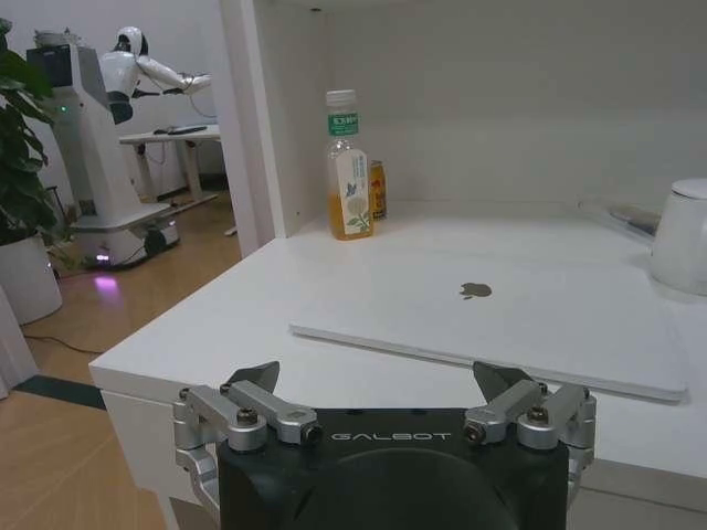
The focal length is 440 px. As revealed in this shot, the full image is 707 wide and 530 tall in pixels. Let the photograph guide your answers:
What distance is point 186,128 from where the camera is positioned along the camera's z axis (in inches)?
139.63

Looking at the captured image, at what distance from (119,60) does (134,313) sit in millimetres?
1638

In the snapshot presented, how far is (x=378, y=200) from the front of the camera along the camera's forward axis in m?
0.700

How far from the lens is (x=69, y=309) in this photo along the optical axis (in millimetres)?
2260

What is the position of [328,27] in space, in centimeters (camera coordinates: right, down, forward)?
(-4.6, -42.3, 74.7)

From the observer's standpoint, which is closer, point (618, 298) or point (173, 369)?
point (173, 369)

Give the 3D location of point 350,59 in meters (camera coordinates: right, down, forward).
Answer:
(-0.008, -0.372, 0.758)

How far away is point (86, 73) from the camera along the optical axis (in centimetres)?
239.8

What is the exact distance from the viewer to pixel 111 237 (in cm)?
262.3

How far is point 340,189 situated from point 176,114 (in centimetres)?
414.5

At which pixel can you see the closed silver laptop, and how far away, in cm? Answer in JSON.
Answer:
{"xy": [497, 320], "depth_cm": 37.4}

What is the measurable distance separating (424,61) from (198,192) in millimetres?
3883

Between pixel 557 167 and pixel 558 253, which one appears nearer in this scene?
pixel 558 253

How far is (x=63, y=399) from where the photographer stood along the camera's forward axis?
61.79 inches

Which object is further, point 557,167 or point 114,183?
point 114,183

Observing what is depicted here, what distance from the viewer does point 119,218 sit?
2683 millimetres

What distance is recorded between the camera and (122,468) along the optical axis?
1250 millimetres

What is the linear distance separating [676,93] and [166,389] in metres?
0.769
